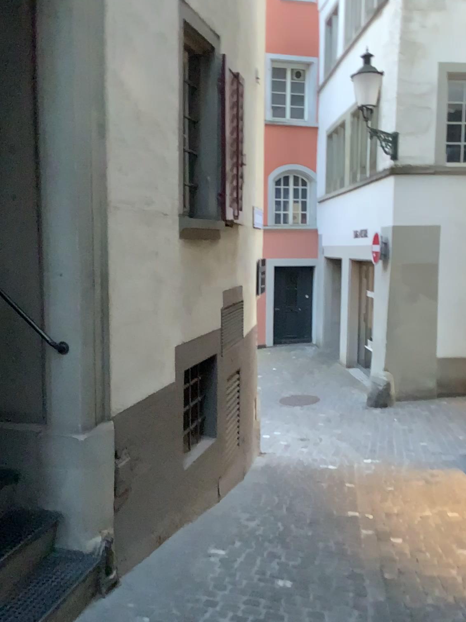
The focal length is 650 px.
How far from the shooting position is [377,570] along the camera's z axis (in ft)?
12.9

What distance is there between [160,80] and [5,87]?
3.44 ft

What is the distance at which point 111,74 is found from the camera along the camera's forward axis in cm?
310

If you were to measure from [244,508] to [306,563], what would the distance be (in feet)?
3.59

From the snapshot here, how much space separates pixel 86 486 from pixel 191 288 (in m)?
1.85

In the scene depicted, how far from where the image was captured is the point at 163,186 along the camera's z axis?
3942mm

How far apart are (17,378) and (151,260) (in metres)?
0.99

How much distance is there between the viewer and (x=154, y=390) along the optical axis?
3.94m

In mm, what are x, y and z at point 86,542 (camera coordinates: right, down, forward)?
(-718, 1133, 3219)

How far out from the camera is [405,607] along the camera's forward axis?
11.1ft

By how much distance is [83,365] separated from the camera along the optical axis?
10.1 ft

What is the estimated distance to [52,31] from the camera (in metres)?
3.00

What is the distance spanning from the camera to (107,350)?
329 cm

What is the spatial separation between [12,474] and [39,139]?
1628mm

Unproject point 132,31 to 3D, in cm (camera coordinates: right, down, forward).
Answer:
(-51, -143, 337)

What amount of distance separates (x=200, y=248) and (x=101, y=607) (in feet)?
8.40

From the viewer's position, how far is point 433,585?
3.69 meters

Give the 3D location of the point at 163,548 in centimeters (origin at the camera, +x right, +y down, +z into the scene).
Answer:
(-42, 143, 396)
